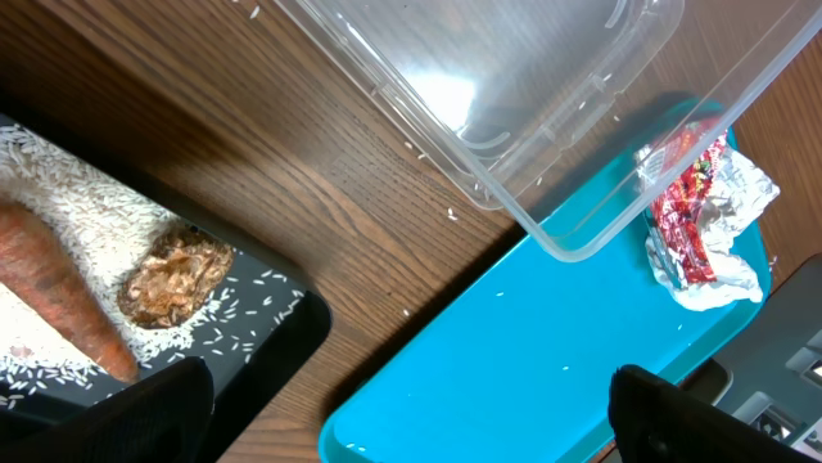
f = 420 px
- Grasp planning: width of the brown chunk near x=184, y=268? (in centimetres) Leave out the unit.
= 3.6
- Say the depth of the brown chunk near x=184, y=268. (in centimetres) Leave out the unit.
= 21.8
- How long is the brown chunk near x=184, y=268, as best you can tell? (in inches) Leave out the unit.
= 2.5
